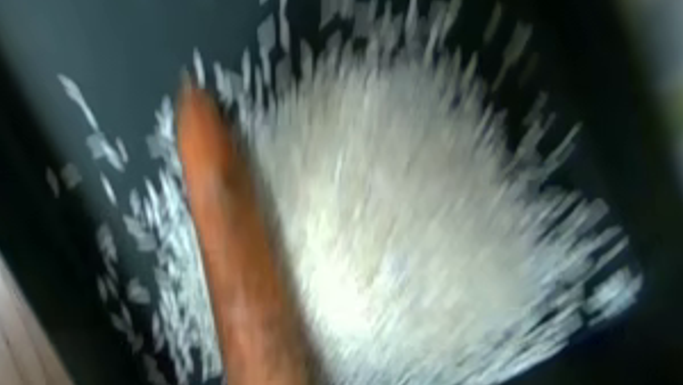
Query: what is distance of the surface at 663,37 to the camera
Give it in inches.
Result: Estimated at 9.4 in.
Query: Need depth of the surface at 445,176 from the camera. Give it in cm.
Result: Somewhere near 25.7 cm.
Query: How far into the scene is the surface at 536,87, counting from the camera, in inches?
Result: Maybe 10.3 in.
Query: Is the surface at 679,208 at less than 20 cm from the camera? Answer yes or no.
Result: no
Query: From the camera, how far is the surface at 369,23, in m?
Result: The depth is 0.242 m.
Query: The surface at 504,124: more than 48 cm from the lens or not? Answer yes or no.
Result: no
